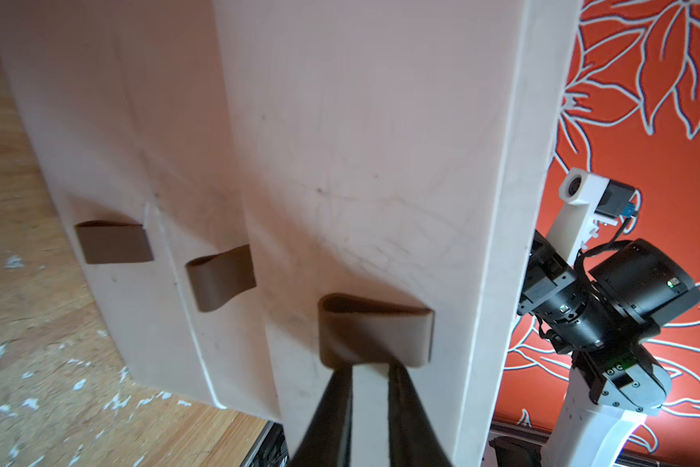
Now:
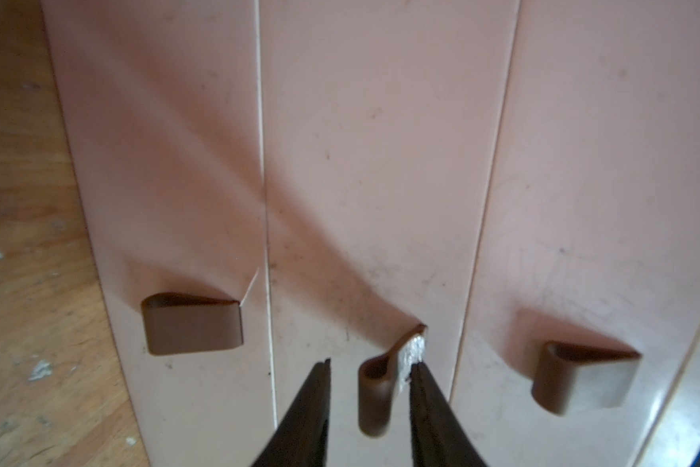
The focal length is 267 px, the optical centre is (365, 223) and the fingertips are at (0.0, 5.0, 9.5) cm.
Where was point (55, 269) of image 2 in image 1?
[17, 192]
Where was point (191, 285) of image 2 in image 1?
[112, 214]
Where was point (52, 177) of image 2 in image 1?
[6, 125]
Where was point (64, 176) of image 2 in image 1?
[16, 125]
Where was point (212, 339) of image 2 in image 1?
[128, 253]
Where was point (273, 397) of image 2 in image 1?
[183, 301]
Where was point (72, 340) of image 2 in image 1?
[39, 246]
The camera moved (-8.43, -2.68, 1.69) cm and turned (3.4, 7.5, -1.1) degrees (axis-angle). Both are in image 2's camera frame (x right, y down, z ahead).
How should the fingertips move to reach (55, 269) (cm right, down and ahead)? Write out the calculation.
In image 1: (17, 192)
Lens distortion: small
Corrected for the turn = (17, 192) rotated by (-3.4, -7.5, 1.1) degrees = (-94, 195)
Shift in x = -94 - 55 = -149 px
Pixels from centre = -94 - 365 = -459 px
Depth = (focal length * move right - pixels from centre * move ahead) / shift = (267 * (-8.43) - (-459) * 1.69) / (-149) = (-2250.81 - (-775.71)) / (-149) = -1475.1 / (-149) = 9.9 cm
Right of the camera = (x - centre x) * depth / focal length = (55 - 365) * 9.9 / 267 = -11.5 cm
Down from the camera = (y - centre y) * depth / focal length = (269 - 223) * 9.9 / 267 = 1.7 cm
From the fingertips = (right, down, depth) - fingertips = (-11.5, 1.7, 9.9) - (0.0, 5.0, 9.5) = (-11.5, -3.3, 0.4) cm
Is that point where the fingertips would close? no
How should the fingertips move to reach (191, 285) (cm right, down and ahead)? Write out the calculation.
In image 1: (112, 214)
Lens distortion: small
Corrected for the turn = (112, 214) rotated by (-3.4, -7.5, 1.1) degrees = (36, 224)
Shift in x = 36 - 191 = -155 px
Pixels from centre = 36 - 365 = -329 px
Depth = (focal length * move right - pixels from centre * move ahead) / shift = (267 * (-8.43) - (-329) * 1.69) / (-155) = (-2250.81 - (-556.01)) / (-155) = -1694.8 / (-155) = 10.9 cm
Right of the camera ~ -7.2 cm
Down from the camera ~ 2.4 cm
From the fingertips = (right, down, depth) - fingertips = (-7.2, 2.4, 10.9) - (0.0, 5.0, 9.5) = (-7.2, -2.6, 1.4) cm
Is that point where the fingertips would close? no
